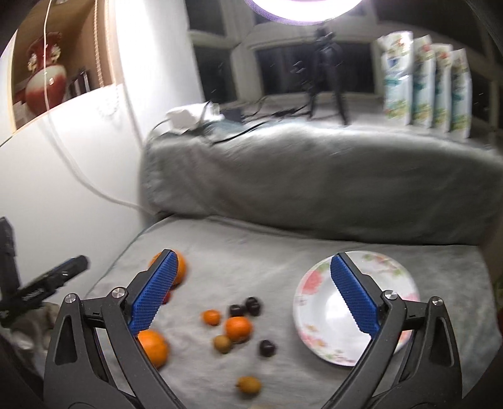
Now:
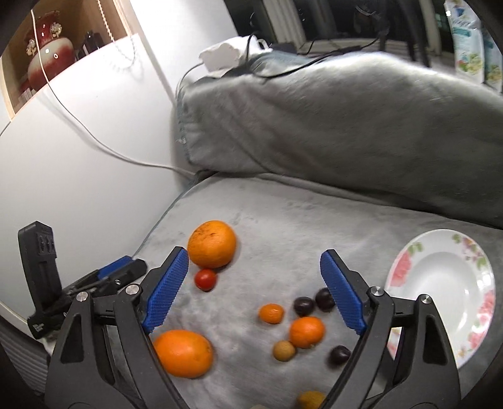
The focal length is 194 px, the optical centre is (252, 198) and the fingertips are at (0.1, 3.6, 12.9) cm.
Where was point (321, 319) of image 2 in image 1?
[250, 321]
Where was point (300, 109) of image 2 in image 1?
[234, 168]
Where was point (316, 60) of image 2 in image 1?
[250, 128]
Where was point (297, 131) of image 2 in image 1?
[233, 183]
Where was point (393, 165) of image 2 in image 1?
[306, 205]
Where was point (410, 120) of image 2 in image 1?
[314, 171]
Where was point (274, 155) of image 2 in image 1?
[218, 202]
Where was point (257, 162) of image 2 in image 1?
[204, 207]
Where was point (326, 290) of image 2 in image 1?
[252, 298]
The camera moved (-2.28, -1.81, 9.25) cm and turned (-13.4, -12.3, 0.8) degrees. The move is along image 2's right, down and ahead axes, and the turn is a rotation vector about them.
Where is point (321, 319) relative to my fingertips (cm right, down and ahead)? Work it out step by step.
Same point in image 1: (250, 321)
Lens distortion: significant, but it mostly cancels in the depth
Without the rotation = (250, 321) rotated by (13.4, 12.3, -0.8) degrees = (292, 266)
Parallax in y = 266 − 319 = -53 px
Pixels from centre = 266 − 198 = 68 px
Depth = (focal length × move down − pixels from centre × move ahead) ÷ parallax = (194 × (-1.81) − 68 × 9.25) ÷ (-53) = (-351.14 − 629) ÷ (-53) = -980.14 ÷ (-53) = 18.5 cm
Right of the camera ≈ 8.0 cm
Down from the camera ≈ 14.2 cm
From the fingertips = (right, down, depth) − fingertips = (8.0, 14.2, 18.5) − (0.1, 3.6, 12.9) = (7.9, 10.6, 5.6) cm
Would closing now pinch that exact spot? no
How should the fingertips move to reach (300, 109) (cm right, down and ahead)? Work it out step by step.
Same point in image 1: (234, 168)
Lens distortion: too large to triangulate
Depth by eye ≈ 22.6 cm
Right of the camera ≈ 6.1 cm
Down from the camera ≈ -11.4 cm
From the fingertips = (right, down, depth) − fingertips = (6.1, -11.4, 22.6) − (0.1, 3.6, 12.9) = (6.0, -15.0, 9.7) cm
Would closing now pinch that exact spot? no
